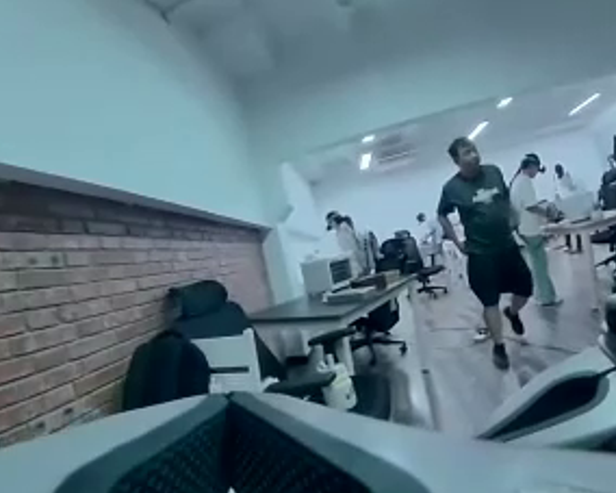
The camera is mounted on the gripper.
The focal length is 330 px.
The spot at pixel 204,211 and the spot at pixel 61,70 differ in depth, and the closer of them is the spot at pixel 61,70.
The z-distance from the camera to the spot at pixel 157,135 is 1.4 m.
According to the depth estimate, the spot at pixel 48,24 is 0.7 m from the camera.
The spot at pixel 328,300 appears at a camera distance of 2.0 m.
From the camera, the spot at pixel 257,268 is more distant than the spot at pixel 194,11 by 0.9 m.
